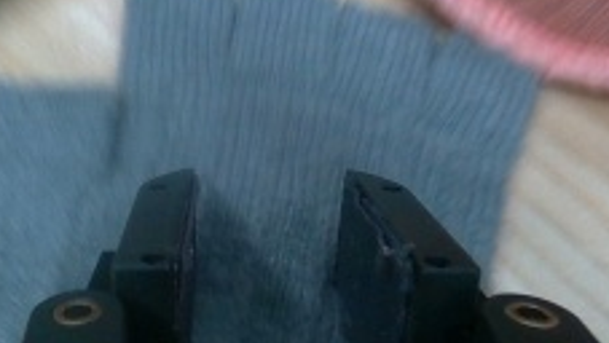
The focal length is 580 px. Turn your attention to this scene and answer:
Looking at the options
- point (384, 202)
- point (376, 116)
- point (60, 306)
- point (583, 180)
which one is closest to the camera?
point (60, 306)

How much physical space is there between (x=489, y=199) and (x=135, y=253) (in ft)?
0.253

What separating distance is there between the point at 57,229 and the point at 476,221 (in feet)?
0.257

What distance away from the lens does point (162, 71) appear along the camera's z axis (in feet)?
0.393

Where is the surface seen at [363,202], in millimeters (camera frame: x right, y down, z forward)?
(9, 5, 92)

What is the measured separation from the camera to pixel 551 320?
71 millimetres

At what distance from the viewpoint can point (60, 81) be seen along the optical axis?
0.126 m

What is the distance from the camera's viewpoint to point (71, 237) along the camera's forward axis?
100mm

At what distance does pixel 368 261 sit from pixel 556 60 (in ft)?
0.259

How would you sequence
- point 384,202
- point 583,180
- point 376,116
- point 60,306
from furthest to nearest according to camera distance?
point 583,180, point 376,116, point 384,202, point 60,306

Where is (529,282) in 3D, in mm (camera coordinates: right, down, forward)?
(45, 23, 127)

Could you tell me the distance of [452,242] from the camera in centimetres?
8.0

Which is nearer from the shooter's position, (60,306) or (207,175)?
(60,306)

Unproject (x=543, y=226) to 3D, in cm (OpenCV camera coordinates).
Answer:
(5.0, 1.2, 13.3)

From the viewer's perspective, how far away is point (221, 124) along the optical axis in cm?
10.8

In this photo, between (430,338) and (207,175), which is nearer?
(430,338)

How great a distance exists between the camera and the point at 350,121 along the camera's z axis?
113 millimetres

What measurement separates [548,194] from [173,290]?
0.096 m

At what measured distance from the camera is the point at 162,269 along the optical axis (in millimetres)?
68

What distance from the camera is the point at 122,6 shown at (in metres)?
0.137

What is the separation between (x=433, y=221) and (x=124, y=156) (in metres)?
0.057

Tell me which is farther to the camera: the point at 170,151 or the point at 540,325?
the point at 170,151

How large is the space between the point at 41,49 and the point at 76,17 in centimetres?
1.2
